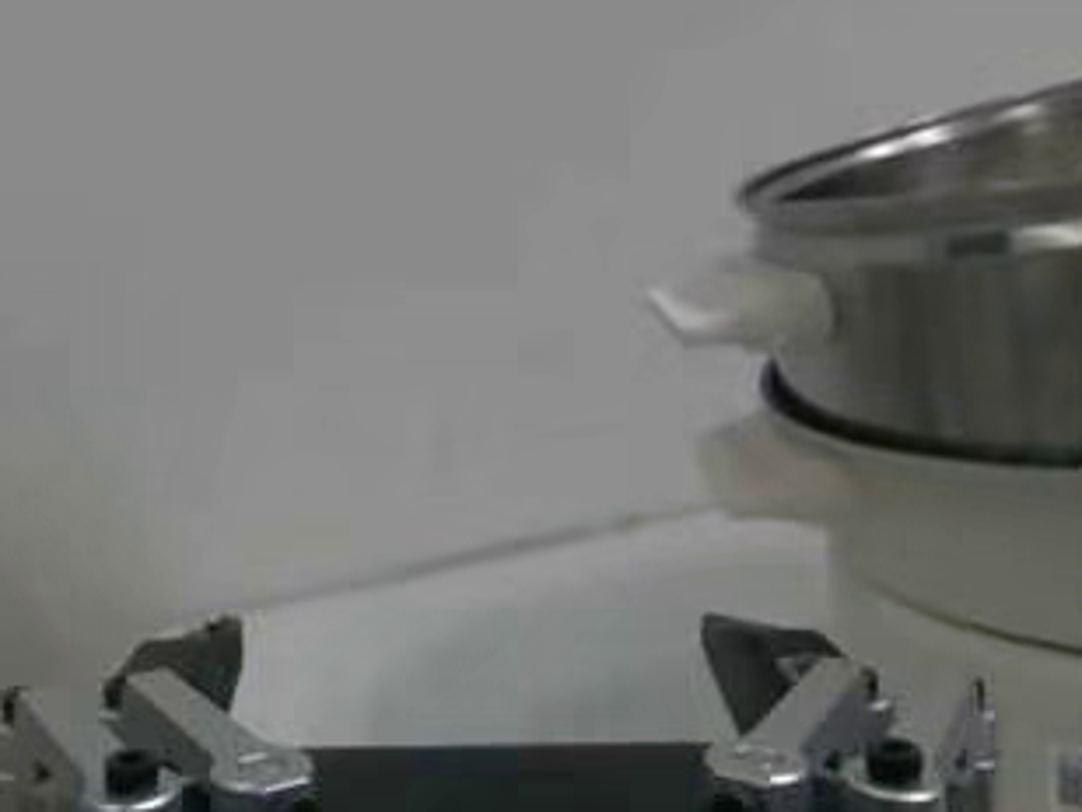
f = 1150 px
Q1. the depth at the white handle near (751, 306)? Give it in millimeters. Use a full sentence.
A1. The distance from the camera to the white handle near (751, 306) is 350 mm.

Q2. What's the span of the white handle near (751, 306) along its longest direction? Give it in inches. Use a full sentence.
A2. Physically, the white handle near (751, 306) is about 2.3 in in length.

